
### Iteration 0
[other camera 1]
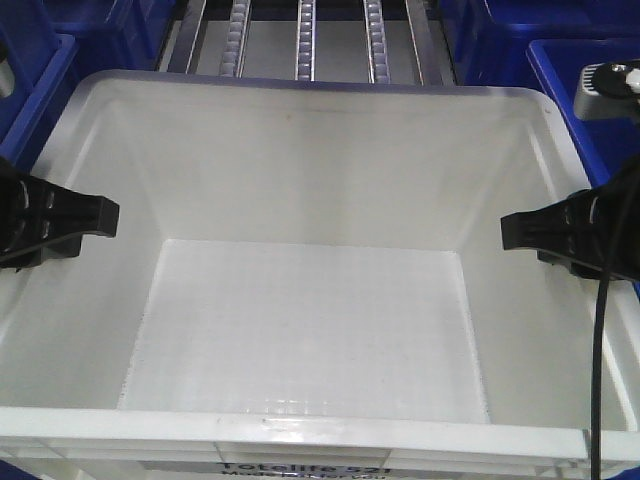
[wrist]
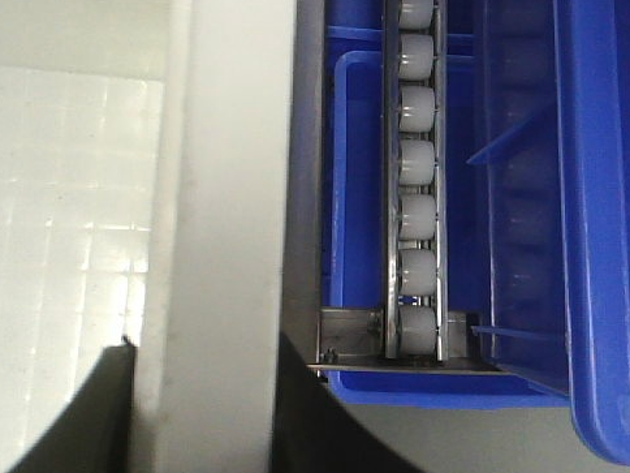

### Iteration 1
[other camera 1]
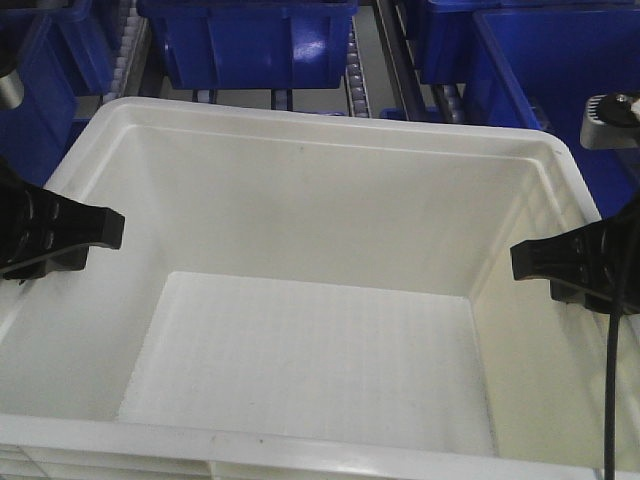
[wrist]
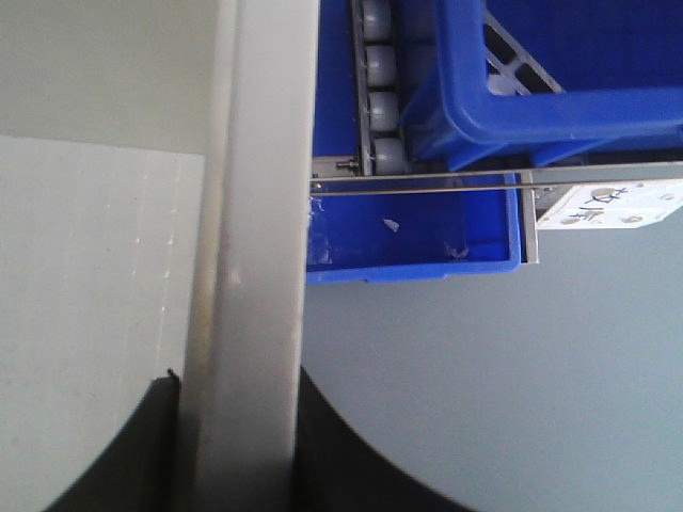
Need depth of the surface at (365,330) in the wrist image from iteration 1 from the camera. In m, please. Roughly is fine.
0.96 m
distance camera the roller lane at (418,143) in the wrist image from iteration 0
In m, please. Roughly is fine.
0.41 m
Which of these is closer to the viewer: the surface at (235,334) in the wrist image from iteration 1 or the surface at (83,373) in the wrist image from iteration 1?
the surface at (235,334) in the wrist image from iteration 1
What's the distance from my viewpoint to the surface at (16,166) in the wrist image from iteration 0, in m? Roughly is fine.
0.29 m
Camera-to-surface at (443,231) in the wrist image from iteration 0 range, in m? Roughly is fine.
0.41 m
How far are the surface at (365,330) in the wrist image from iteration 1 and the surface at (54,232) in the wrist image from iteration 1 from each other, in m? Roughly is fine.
0.72 m
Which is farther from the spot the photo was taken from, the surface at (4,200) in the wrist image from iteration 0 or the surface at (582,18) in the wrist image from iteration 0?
the surface at (4,200) in the wrist image from iteration 0
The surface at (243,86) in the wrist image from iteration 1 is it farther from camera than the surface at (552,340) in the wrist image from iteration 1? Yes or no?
no
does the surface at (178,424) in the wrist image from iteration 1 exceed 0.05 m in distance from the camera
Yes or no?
yes
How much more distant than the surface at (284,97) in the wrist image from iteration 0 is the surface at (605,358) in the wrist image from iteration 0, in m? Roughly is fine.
0.11 m
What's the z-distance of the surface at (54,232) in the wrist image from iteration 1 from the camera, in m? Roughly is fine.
0.29 m
